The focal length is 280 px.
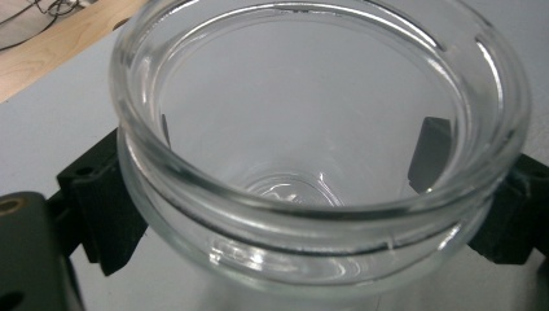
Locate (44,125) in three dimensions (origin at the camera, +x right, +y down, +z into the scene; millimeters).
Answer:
(-169, -23, 205)

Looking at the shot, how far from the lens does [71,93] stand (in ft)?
0.728

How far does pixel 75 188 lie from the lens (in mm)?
66

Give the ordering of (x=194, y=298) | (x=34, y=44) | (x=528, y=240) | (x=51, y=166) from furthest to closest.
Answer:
(x=34, y=44)
(x=51, y=166)
(x=194, y=298)
(x=528, y=240)

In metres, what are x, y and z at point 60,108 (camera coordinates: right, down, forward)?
(-0.164, -0.036, 0.213)

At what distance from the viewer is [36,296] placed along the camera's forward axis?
0.047m

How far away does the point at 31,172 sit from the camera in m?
0.183

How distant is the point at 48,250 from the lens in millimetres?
55

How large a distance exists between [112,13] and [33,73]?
11.4 centimetres

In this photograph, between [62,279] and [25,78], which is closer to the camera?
[62,279]

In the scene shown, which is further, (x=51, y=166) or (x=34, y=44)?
(x=34, y=44)

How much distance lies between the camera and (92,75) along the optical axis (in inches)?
9.20

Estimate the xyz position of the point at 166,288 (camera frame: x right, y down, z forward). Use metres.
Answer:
(-0.056, 0.068, 0.144)

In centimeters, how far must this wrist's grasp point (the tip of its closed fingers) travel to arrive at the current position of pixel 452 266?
12.2

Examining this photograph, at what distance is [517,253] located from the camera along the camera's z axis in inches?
2.91

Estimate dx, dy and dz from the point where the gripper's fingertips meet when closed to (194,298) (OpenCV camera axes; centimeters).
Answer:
(-4.5, 7.7, 3.4)

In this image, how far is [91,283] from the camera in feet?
0.475

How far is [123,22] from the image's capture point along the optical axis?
314 mm

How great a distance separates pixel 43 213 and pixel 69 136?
167 millimetres

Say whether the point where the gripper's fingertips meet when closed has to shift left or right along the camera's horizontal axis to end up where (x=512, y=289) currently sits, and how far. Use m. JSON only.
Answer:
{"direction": "right", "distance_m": 0.120}

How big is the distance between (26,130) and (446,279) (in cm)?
28.9

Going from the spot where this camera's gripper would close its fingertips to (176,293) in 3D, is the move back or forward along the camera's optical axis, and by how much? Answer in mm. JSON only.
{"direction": "forward", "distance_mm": 35}

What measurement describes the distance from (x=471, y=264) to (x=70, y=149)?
26.1 centimetres

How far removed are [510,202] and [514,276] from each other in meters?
0.120

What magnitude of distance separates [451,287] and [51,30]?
423 mm

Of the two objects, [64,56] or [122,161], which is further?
[64,56]

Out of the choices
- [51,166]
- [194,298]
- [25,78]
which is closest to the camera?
[194,298]
